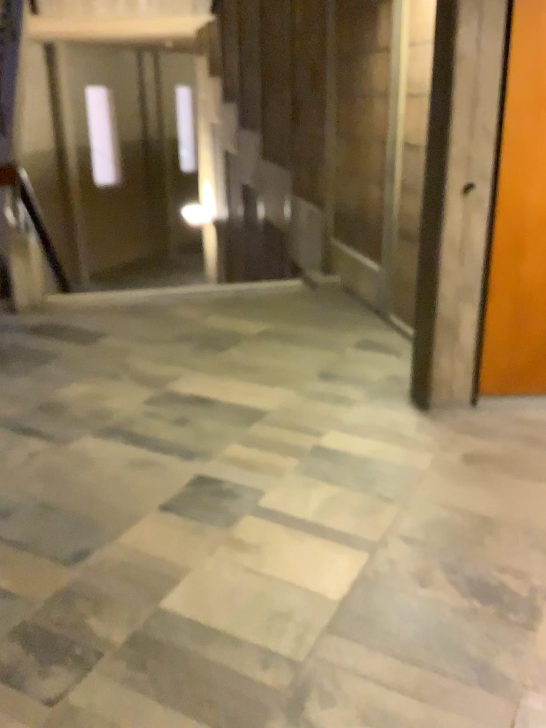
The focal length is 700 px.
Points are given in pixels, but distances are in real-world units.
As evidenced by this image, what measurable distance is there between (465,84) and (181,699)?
2.36 m

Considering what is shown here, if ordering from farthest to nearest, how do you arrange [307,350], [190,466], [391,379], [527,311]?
[307,350], [391,379], [527,311], [190,466]

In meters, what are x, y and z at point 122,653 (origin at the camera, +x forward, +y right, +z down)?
(1.82, -0.38, 0.74)

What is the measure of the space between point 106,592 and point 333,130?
3.58m

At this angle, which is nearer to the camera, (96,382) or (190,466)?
(190,466)

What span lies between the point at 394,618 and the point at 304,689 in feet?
1.16

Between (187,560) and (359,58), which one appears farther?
(359,58)

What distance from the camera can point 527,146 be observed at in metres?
2.80

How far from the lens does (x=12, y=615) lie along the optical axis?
1.95 m

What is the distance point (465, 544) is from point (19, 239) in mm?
3472

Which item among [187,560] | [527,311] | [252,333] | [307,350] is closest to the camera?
[187,560]

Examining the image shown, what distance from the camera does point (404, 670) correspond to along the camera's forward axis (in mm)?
1785

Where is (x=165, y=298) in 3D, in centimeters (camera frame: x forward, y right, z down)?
(493, -76, -46)

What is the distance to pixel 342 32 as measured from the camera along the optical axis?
4.41m

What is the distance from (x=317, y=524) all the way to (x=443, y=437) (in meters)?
0.84

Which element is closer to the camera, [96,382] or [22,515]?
[22,515]

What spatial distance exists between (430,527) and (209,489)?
0.79m

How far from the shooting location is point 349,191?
4.64 m

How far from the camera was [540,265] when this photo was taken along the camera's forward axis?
2970 millimetres

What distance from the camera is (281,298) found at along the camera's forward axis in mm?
4862

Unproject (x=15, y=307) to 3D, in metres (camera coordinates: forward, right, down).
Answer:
(4.62, -1.70, -0.37)

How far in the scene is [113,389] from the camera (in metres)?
3.44

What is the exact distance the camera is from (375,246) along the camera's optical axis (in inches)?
175
